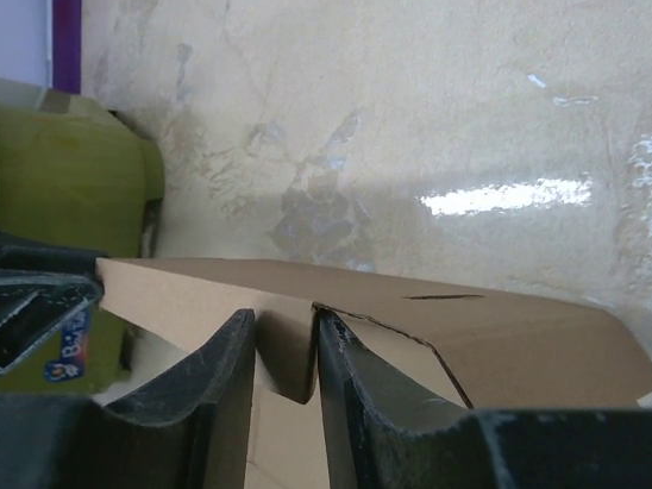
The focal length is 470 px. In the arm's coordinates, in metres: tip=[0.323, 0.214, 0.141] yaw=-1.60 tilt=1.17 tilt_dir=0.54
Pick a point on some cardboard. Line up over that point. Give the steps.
Cardboard: pixel (484, 349)
Spot straight below the gripper: (284, 318)
Offset right in the image: about 0.056 m
Offset up in the image: about -0.004 m
Image right, in the arm's axes = (cos(yaw), sin(yaw)) = (cos(-1.60), sin(-1.60)) = (-0.029, -1.000)
Image up, in the arm's axes = (-sin(yaw), cos(yaw)) = (1.000, -0.029)
Move = offset right * image right + offset up * image up = 0.056 * (-0.029, -1.000) + (-0.004) * (1.000, -0.029) = (-0.006, -0.056) m
Goal = tip + move = (0.323, 0.214) + (-0.006, -0.056) = (0.317, 0.158) m
Length of the move = sqrt((-0.006)^2 + (-0.056)^2) = 0.056 m
Lined up to begin with (within 0.02 m)? 0.056 >= 0.02, so no
